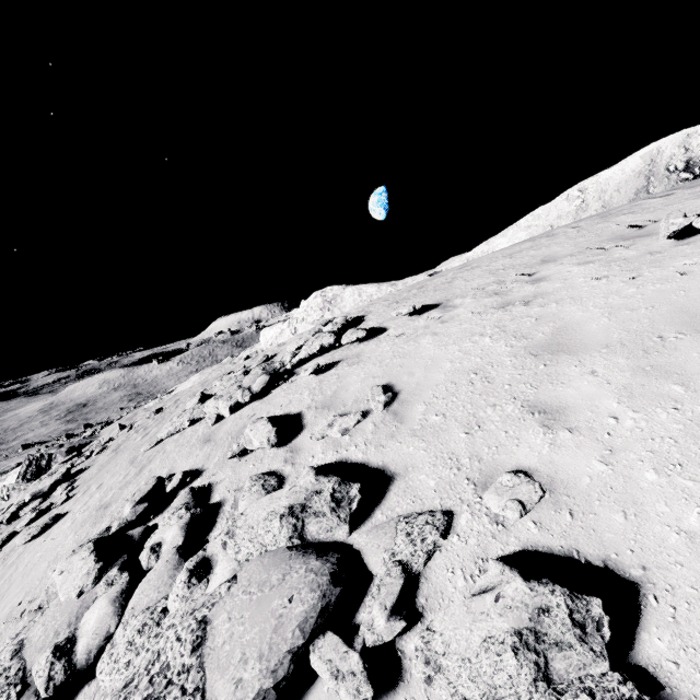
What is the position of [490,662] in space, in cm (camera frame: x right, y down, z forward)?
(93, 208, 233)

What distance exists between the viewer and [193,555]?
17.5 feet

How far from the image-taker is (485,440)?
14.1 ft

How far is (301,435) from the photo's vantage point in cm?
662

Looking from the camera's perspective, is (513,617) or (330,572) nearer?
(513,617)

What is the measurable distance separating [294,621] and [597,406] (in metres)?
3.81

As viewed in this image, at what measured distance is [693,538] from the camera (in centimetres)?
258

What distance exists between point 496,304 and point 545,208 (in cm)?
889

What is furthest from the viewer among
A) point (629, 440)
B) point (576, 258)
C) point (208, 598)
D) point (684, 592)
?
point (576, 258)

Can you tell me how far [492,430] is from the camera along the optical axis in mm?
4352

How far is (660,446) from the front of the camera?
3.20 m

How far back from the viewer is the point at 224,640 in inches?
133

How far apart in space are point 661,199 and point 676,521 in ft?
29.8

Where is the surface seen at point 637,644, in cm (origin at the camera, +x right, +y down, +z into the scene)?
(189, 194, 230)

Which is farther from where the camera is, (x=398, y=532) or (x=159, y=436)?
(x=159, y=436)

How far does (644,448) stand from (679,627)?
4.76 ft

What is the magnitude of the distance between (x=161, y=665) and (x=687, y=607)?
4.45 metres

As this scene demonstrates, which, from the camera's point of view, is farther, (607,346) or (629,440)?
(607,346)

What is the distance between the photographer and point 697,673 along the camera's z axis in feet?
6.88

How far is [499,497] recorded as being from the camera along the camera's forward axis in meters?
3.52

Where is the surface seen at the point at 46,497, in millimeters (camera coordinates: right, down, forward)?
(-12195, 5911, 14062)

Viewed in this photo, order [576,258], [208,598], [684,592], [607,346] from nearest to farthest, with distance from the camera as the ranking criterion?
1. [684,592]
2. [208,598]
3. [607,346]
4. [576,258]

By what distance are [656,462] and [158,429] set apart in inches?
612
